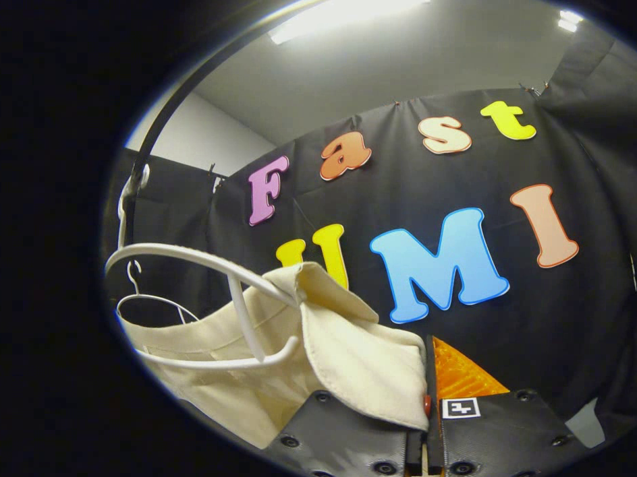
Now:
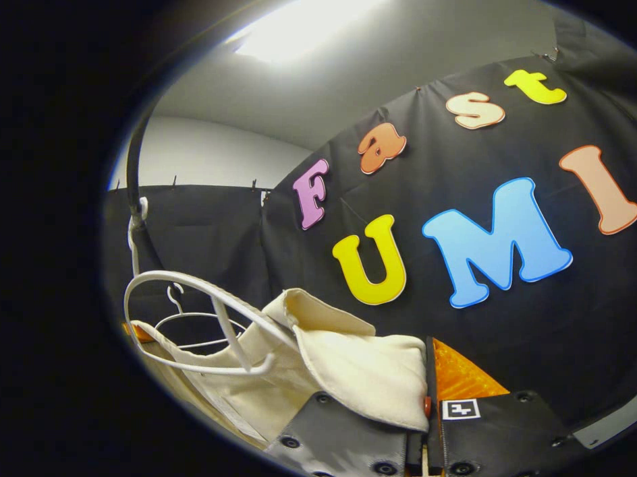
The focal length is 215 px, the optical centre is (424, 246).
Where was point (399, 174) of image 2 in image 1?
[357, 186]
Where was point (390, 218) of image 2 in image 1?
[340, 228]
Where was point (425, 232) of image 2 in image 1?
[372, 246]
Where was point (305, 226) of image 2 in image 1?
[252, 222]
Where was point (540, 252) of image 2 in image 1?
[480, 278]
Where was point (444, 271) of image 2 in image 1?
[387, 286]
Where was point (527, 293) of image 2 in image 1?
[464, 314]
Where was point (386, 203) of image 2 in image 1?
[338, 212]
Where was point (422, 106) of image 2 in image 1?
[396, 122]
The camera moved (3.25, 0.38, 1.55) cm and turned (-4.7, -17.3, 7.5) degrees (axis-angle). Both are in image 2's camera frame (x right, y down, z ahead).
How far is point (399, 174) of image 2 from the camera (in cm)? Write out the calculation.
Match in image 1: (357, 186)
Lens distortion: too large to triangulate
Depth by eye: about 69.0 cm
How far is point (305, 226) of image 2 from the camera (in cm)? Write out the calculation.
Match in image 1: (252, 222)
Lens distortion: too large to triangulate
Depth by eye: about 85.8 cm
